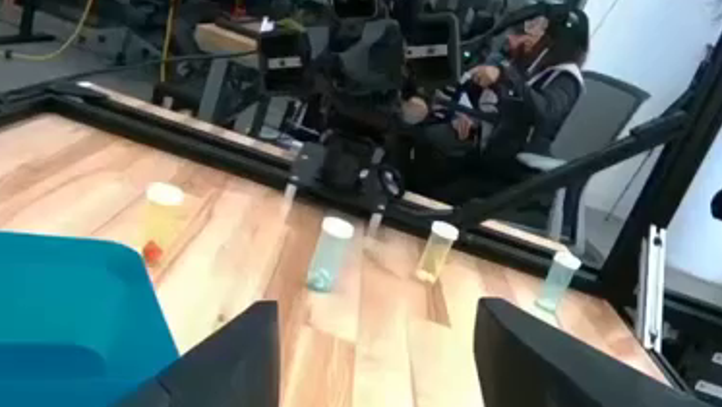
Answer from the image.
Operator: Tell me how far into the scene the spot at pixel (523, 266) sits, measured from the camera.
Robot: 810 mm.
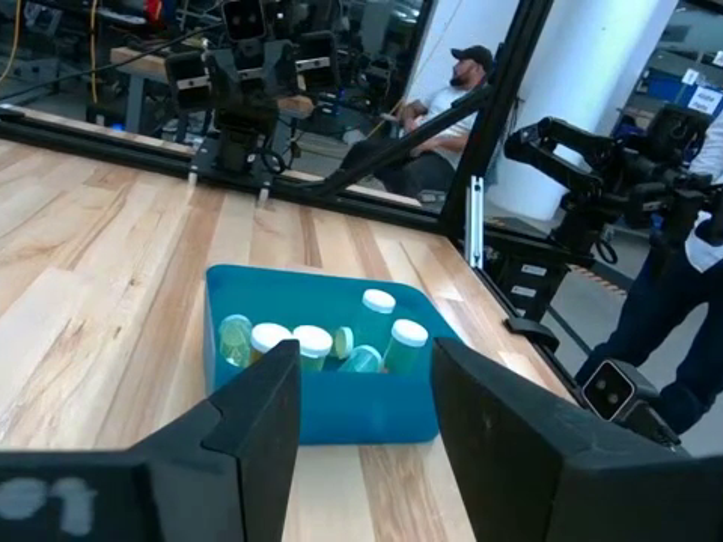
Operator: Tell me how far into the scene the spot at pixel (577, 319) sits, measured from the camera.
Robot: 2712 mm.
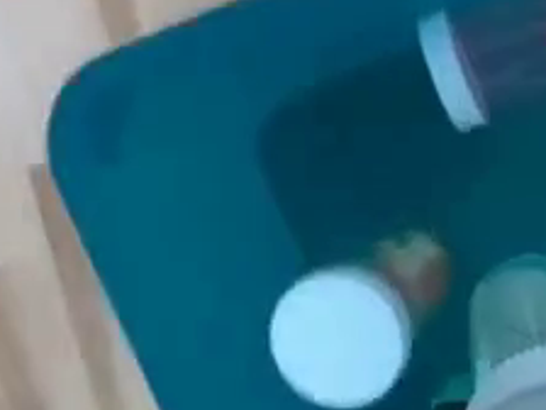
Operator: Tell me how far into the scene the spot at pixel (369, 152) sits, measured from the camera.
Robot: 204 mm.
